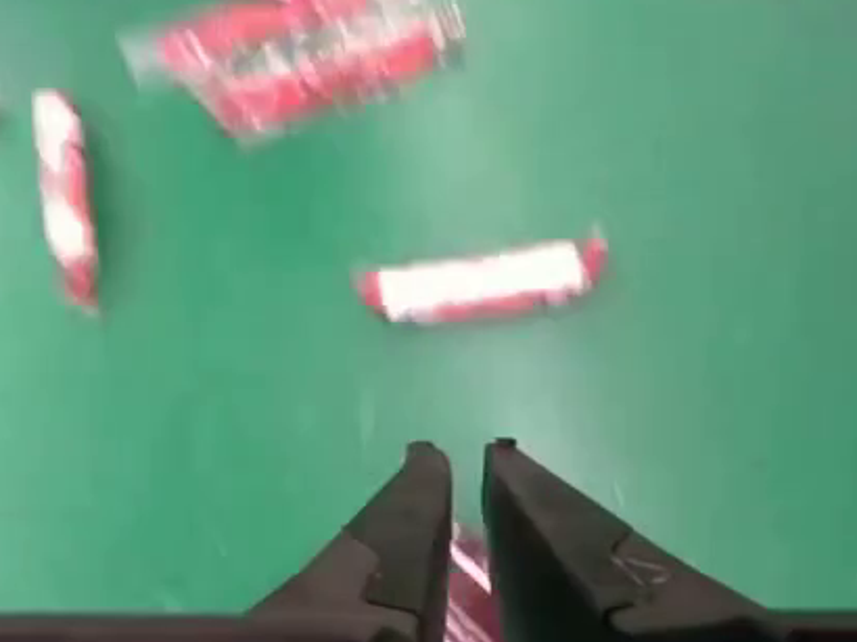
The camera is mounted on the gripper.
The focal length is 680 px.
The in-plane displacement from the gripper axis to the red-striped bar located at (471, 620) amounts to 8 millimeters right and 79 millimeters down.
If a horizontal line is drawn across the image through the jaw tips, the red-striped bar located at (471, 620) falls below it.
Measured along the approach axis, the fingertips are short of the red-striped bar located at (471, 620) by 56 millimeters.
